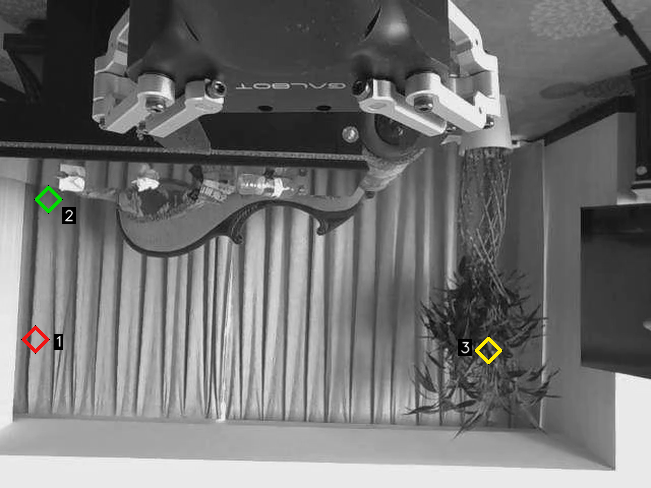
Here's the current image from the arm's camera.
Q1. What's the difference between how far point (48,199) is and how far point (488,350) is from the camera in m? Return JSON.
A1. {"estimate_m": 0.81}

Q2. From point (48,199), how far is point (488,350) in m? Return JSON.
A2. {"estimate_m": 3.45}

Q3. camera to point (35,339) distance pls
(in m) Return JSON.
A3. {"estimate_m": 3.16}

